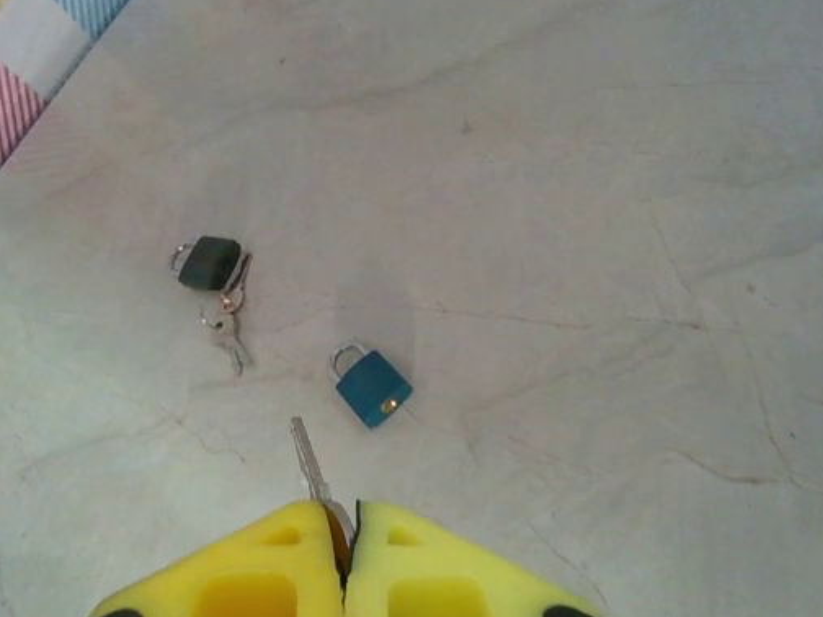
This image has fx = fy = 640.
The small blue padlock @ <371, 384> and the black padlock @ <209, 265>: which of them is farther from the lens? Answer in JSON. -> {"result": "black padlock"}
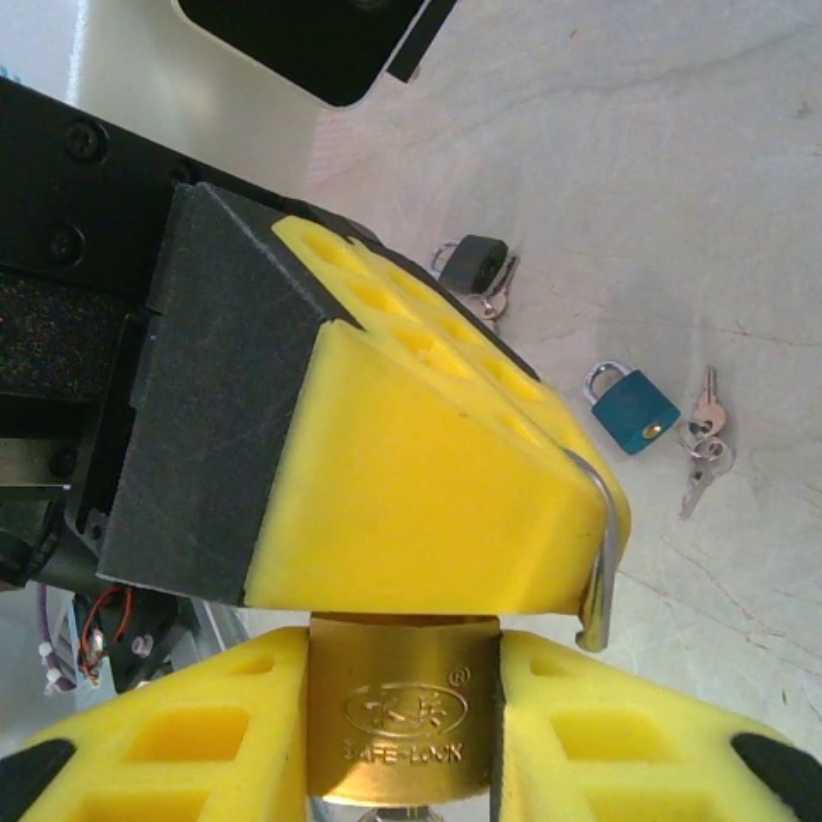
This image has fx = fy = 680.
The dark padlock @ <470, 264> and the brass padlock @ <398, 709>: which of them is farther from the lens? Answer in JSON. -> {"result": "dark padlock"}
